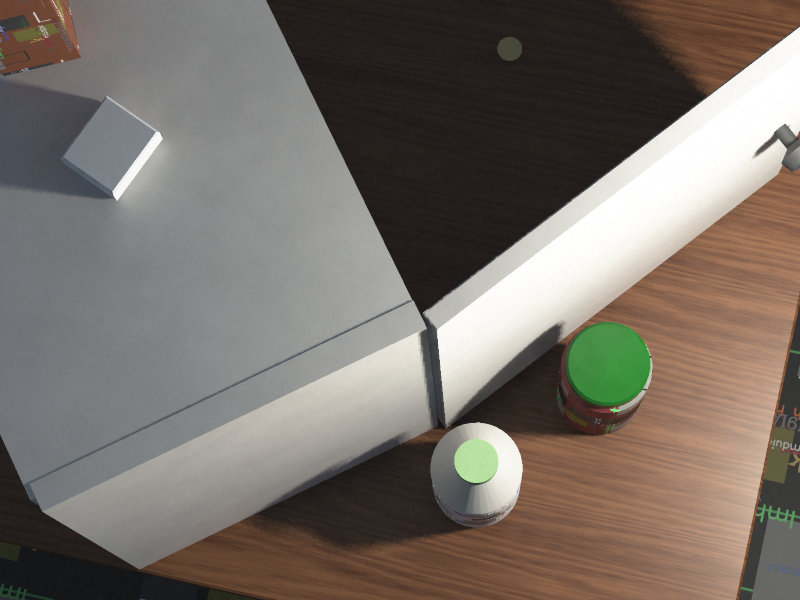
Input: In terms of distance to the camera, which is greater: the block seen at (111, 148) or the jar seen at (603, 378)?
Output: The jar is farther.
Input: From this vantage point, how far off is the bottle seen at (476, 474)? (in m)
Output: Around 1.92m.
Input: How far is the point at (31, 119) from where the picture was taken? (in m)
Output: 1.64m from the camera.
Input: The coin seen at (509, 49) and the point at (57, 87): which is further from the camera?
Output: The coin seen at (509, 49), it's more distant.
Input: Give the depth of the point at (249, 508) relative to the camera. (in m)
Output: Estimated at 2.03m.
